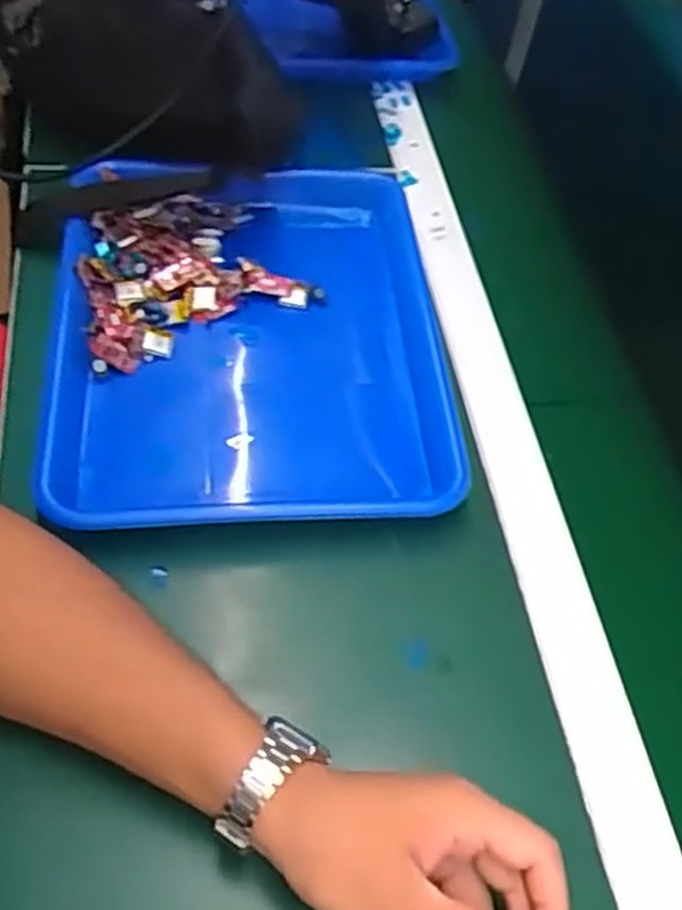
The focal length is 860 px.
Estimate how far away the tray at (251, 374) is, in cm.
59.3
